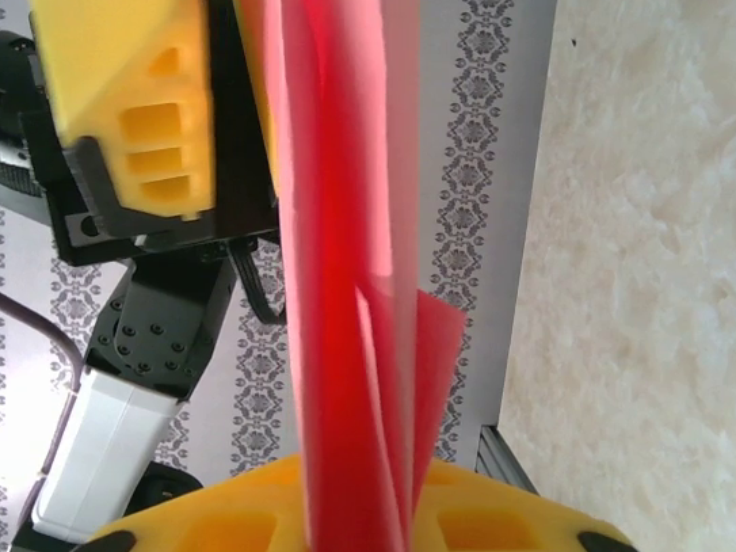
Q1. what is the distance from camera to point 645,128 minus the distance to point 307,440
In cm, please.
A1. 36.2cm

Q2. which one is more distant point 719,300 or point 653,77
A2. point 653,77

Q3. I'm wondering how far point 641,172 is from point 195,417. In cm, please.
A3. 63.8cm

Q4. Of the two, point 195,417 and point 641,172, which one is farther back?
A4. point 195,417

